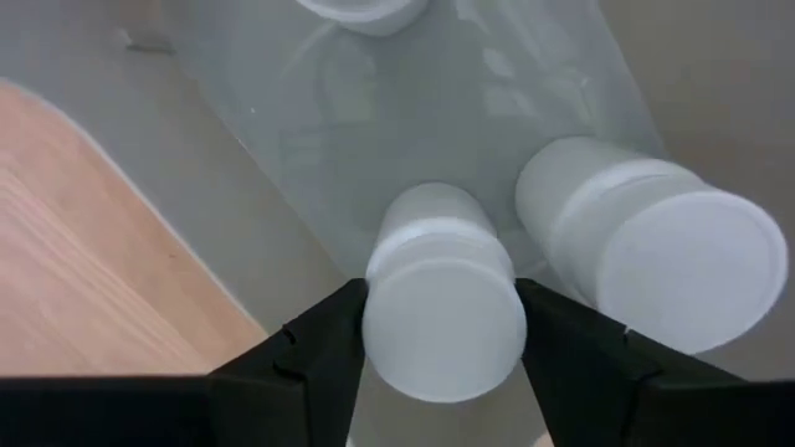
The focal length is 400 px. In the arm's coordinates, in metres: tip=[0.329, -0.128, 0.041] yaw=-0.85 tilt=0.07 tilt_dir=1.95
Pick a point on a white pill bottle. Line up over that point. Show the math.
White pill bottle: at (437, 298)
Going straight down, the gripper lands at: (438, 292)
Error right in the image ≈ -0.002 m
Error up in the image ≈ 0.013 m
Image right, in the arm's axes = (cos(yaw), sin(yaw)) = (cos(-0.85), sin(-0.85)) = (0.660, -0.751)
Image up, in the arm's axes = (-sin(yaw), cos(yaw)) = (0.751, 0.660)
Move = error right · image right + error up · image up = -0.002 · (0.660, -0.751) + 0.013 · (0.751, 0.660) = (0.008, 0.010) m
Target = tip + move = (0.329, -0.128) + (0.008, 0.010) = (0.337, -0.118) m
Distance to move = √(0.008² + 0.010²) = 0.013 m
Lined up before moving (within 0.02 m)? 0.013 < 0.02, so yes
